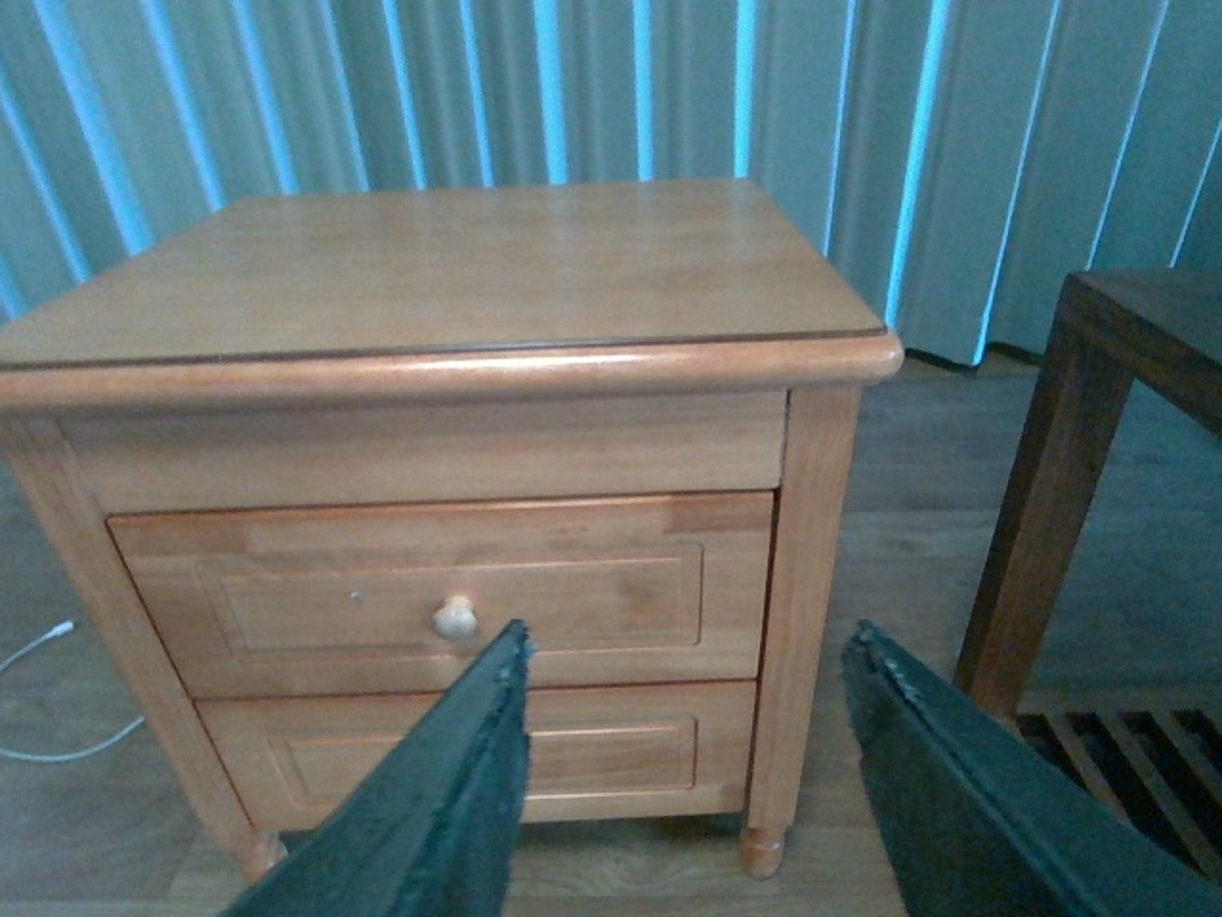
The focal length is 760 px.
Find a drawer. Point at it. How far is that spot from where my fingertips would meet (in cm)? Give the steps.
Where the fingertips would meet: at (671, 638), depth ≈ 10.0 cm
Drawer: at (277, 602), depth ≈ 46.0 cm
Ahead = object depth − fingertip depth = 46.0 − 10.0 = 36.0 cm
Right of the fingertips ≈ -21.1 cm
Down from the fingertips ≈ 6.0 cm
Distance = √(ahead² + right² + down²) = √(36.0² + (-21.1)² + 6.0²) = 42.2 cm
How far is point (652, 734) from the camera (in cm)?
53.7
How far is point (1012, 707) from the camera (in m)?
0.738
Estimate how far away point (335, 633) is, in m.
0.474
